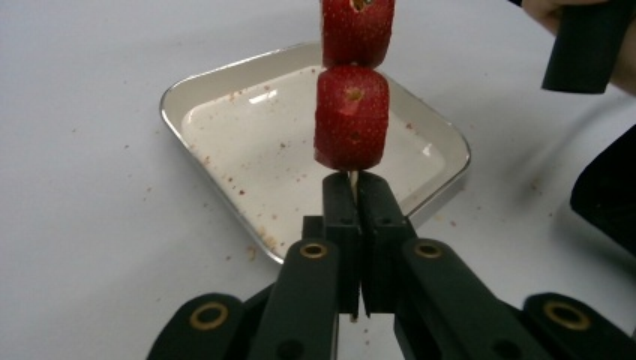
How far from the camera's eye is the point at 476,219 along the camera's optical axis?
0.194 m

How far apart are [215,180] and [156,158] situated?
0.050 meters

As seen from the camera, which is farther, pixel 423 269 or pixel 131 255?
pixel 131 255

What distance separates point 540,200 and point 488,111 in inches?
3.47

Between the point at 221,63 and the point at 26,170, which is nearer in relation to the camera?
the point at 26,170

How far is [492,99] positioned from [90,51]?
317 mm

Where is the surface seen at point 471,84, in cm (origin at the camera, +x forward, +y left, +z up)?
(28.9, -13.7, 8.5)

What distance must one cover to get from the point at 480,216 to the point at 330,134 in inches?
5.87

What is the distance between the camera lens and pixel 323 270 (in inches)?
2.53

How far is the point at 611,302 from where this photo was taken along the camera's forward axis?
174mm

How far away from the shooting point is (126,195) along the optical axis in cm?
16.6

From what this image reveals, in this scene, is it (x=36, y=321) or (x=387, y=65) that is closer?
(x=36, y=321)

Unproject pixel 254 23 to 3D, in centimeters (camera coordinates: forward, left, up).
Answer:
(29.1, 5.8, 14.1)

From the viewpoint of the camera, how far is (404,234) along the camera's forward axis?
0.247 feet

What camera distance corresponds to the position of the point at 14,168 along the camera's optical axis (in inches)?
6.52

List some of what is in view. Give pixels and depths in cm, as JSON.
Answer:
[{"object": "white tray", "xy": [225, 80], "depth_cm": 21.6}, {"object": "skewer", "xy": [353, 179], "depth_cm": 9.7}]

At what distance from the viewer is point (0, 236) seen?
5.68 inches

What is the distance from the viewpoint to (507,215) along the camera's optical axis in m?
0.201
